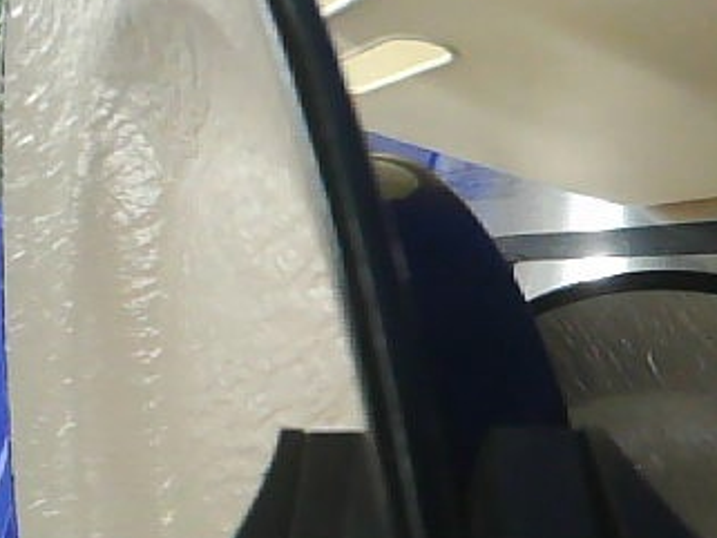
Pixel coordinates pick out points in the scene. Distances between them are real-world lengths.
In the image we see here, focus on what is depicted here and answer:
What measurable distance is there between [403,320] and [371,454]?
0.47 inches

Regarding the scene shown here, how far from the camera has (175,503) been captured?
0.726ft

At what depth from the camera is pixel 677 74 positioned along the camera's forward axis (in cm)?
33.4

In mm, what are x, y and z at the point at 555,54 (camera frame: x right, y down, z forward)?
(59, -65, 328)

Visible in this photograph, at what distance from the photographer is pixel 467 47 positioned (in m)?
0.33

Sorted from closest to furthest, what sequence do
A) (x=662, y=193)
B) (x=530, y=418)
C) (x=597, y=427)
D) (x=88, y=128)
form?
(x=530, y=418), (x=88, y=128), (x=597, y=427), (x=662, y=193)

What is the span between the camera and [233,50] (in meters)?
0.17

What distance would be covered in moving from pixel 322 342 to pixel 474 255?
0.03m

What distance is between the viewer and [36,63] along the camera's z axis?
0.742 feet

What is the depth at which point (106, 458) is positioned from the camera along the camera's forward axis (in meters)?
0.24

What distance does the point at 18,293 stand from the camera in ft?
0.85

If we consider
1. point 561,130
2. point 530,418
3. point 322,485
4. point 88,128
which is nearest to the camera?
point 322,485

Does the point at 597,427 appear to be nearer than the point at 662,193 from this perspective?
Yes

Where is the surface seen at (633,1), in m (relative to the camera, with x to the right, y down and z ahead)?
(0.076, -0.075, 0.299)

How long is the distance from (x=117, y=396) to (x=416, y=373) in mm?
149

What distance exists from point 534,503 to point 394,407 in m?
0.01

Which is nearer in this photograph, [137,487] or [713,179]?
[137,487]

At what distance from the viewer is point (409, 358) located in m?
0.10

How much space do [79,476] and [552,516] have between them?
0.569 feet

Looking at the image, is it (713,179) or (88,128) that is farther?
(713,179)

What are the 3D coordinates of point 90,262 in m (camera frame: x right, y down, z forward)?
(-0.054, -0.001, 0.229)

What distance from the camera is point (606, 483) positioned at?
0.323 ft
